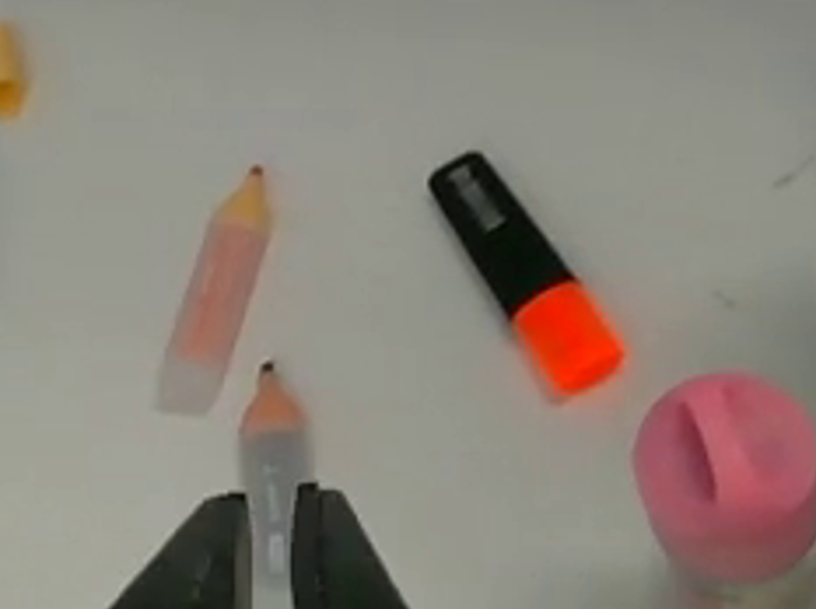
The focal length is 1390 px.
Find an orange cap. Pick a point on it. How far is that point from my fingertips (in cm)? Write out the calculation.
Where the fingertips would meet: pixel (273, 521), depth ~ 14.9 cm
Orange cap: pixel (569, 334), depth ~ 45.8 cm
Forward = object depth - fingertip depth = 45.8 - 14.9 = 30.9 cm
Right of the fingertips ~ 8.7 cm
Down from the fingertips ~ -2.2 cm
Distance = sqrt(forward**2 + right**2 + down**2) = sqrt(30.9**2 + 8.7**2 + (-2.2)**2) = 32.2 cm
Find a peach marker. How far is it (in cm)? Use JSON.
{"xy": [218, 295], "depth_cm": 51.5}
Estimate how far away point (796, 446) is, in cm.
30.4
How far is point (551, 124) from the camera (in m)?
0.517
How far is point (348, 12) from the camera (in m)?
0.576
